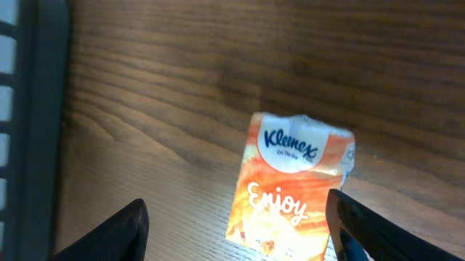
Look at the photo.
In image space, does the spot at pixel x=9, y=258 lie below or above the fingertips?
Below
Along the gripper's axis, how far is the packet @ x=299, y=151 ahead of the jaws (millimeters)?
31 mm
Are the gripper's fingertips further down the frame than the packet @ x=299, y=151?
Yes
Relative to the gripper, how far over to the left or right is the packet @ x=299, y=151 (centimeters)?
Right by 3.5 cm
